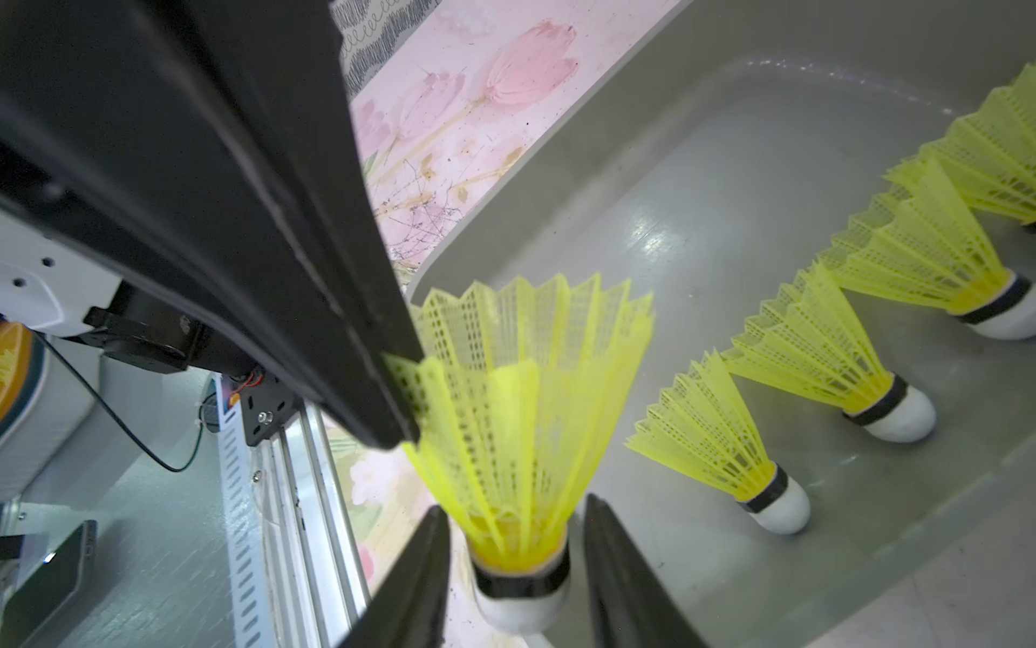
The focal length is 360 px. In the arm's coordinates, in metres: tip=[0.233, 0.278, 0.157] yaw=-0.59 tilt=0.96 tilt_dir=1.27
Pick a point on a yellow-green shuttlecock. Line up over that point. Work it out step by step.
Yellow-green shuttlecock: pixel (696, 433)
Where the gripper would land: (515, 523)
Gap right in the image ≈ 0.053 m
Gap up in the image ≈ 0.033 m
Image right, in the arm's axes = (cos(yaw), sin(yaw)) = (cos(-0.59), sin(-0.59)) = (0.831, -0.556)
Image up, in the arm's axes = (-sin(yaw), cos(yaw)) = (0.556, 0.831)
Move = gap right × image right + gap up × image up = 0.053 × (0.831, -0.556) + 0.033 × (0.556, 0.831) = (0.062, -0.002) m
Target = tip + move = (0.233, 0.278) + (0.062, -0.002) = (0.295, 0.276) m
Distance to move = √(0.062² + (-0.002)²) = 0.062 m
Lined up already (within 0.02 m)? 0.062 ≥ 0.02, so no
